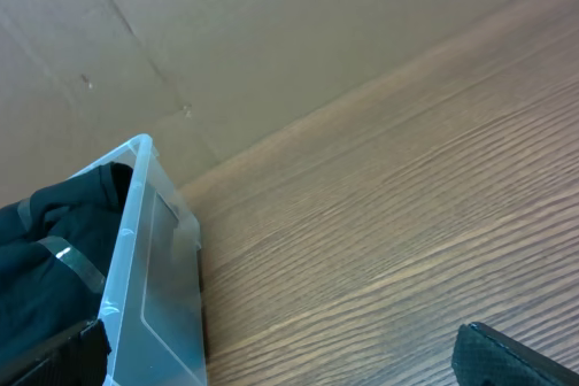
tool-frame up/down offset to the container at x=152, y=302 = down 4 inches
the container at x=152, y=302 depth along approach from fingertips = 5 inches
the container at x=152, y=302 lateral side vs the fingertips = left
